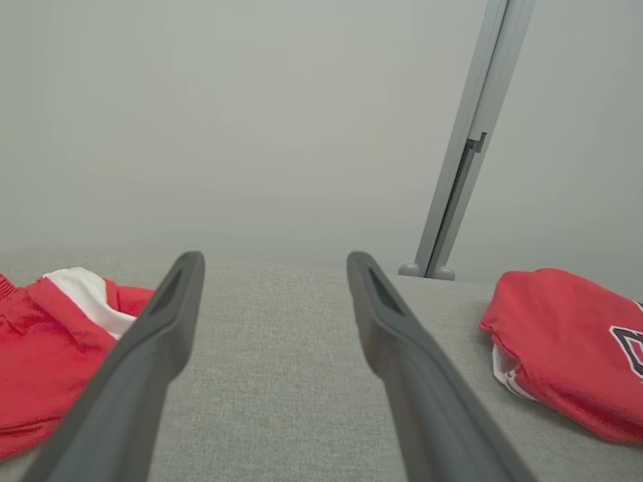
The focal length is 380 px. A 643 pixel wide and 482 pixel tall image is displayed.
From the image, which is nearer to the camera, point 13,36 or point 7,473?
point 7,473

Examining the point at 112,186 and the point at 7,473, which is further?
the point at 112,186

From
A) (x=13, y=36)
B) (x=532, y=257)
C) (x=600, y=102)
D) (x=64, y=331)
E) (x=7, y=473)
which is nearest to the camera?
(x=7, y=473)

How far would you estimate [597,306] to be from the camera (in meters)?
0.321

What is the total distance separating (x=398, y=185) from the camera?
0.692m

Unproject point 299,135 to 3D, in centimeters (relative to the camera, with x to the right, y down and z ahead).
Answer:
(-3.8, -17.9, 64.4)

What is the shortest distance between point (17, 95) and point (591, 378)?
2.763ft

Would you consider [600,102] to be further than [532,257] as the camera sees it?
No

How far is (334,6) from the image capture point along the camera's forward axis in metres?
0.566

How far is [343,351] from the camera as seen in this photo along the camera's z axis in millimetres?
305

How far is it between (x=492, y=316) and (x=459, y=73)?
45.2cm

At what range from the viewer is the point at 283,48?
1.922ft

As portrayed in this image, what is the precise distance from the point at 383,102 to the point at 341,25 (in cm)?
13.6

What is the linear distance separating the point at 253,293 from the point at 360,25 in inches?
17.90

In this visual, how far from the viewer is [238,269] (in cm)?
41.5

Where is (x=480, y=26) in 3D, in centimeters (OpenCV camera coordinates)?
(24.3, -32.9, 59.2)

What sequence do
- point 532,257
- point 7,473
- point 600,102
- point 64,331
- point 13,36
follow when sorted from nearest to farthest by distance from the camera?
point 7,473 → point 64,331 → point 13,36 → point 600,102 → point 532,257

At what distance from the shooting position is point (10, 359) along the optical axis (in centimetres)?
20.1

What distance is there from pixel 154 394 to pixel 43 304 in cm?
21.0

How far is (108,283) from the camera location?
252 mm

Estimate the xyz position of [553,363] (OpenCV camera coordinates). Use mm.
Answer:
(157, 84, 269)

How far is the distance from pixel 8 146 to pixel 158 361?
2.591 ft

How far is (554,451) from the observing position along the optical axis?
24.9cm
